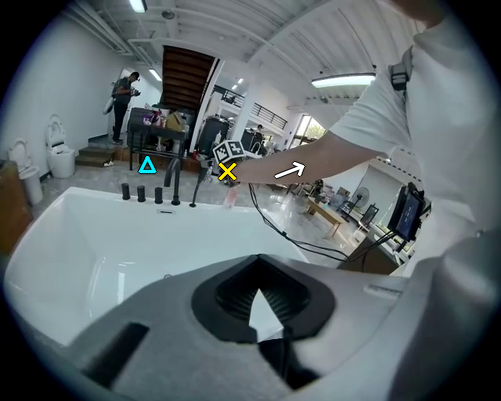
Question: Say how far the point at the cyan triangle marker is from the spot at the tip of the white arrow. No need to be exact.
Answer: Close to 3.1 m.

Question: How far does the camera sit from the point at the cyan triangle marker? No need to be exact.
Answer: 2.0 m or so.

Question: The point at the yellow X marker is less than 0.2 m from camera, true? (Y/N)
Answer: N

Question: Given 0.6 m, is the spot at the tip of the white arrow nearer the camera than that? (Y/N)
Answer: Y

